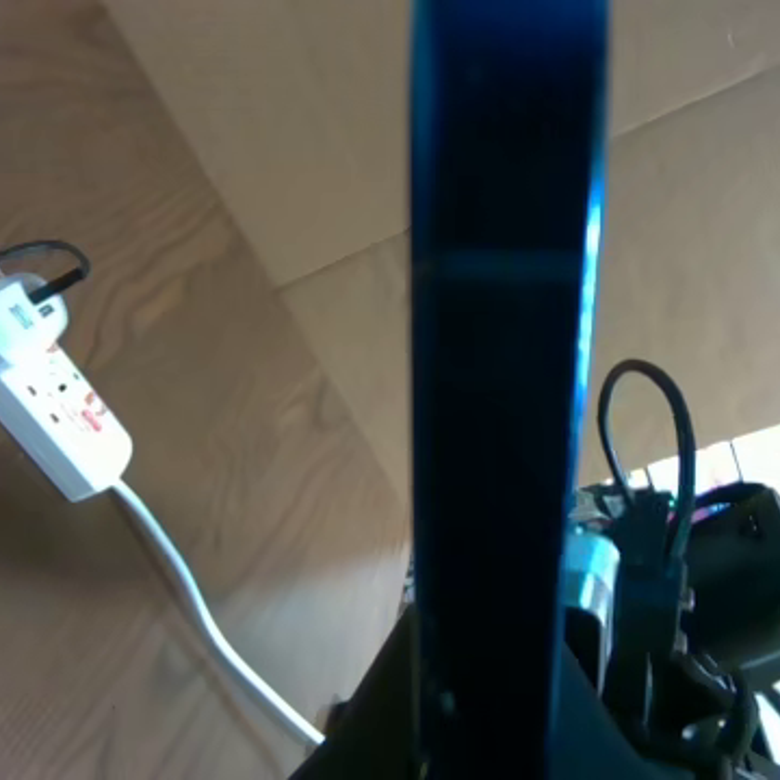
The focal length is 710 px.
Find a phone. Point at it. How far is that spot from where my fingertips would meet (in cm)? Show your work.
Where the fingertips would meet: pixel (473, 640), depth ≈ 9.5 cm
Phone: pixel (508, 326), depth ≈ 4.8 cm
Forward = object depth − fingertip depth = 4.8 − 9.5 = -4.7 cm
Right of the fingertips ≈ 0.3 cm
Down from the fingertips ≈ -3.8 cm
Total distance = √(forward² + right² + down²) = √((-4.7)² + 0.3² + (-3.8)²) = 6.1 cm
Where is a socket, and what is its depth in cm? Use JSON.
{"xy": [9, 358], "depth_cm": 41.9}
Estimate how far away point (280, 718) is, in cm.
60.6
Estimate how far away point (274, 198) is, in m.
0.83
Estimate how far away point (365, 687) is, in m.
0.07
